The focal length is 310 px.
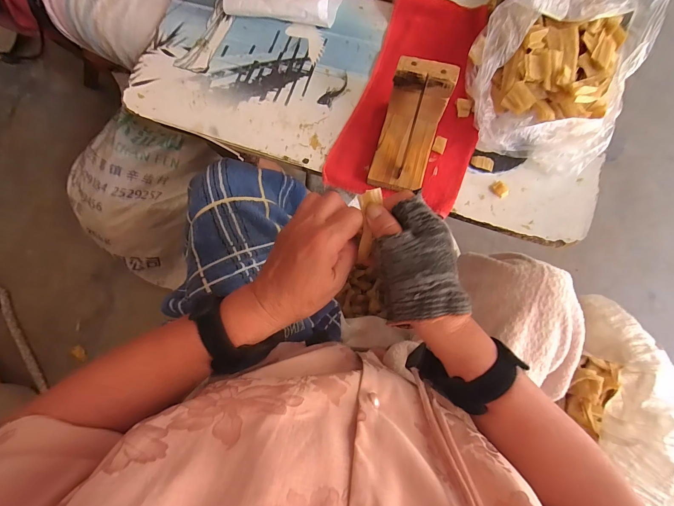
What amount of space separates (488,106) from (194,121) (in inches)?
13.77

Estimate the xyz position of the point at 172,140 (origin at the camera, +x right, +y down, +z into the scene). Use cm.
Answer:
(-36.3, -24.9, 69.0)

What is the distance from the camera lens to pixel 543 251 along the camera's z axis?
0.871m

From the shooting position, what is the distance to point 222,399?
204 mm

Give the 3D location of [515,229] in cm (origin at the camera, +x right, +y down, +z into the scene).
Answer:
(19.8, -2.6, 34.8)

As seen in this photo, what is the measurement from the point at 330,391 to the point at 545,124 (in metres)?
0.342

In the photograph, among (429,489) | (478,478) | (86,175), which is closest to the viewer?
(429,489)

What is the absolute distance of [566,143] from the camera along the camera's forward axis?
32.9 centimetres

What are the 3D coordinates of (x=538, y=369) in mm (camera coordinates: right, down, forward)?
(230, 133, 357)

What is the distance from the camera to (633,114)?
848 mm

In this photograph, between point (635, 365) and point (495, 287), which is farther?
point (635, 365)

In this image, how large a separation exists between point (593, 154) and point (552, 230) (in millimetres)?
84

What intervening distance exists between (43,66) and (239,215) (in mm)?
1142

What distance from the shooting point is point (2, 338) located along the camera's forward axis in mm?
817

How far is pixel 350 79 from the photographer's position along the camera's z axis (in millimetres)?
399

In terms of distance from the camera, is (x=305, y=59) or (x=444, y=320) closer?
(x=444, y=320)

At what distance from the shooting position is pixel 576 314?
36.7 centimetres

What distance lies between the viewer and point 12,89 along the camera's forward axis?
97.7cm

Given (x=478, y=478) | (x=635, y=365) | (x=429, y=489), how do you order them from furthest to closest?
(x=635, y=365) → (x=478, y=478) → (x=429, y=489)

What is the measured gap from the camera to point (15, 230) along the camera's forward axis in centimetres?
92.6

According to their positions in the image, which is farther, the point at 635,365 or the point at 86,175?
the point at 86,175

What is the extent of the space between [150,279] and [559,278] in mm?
878

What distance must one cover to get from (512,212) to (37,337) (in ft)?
3.726
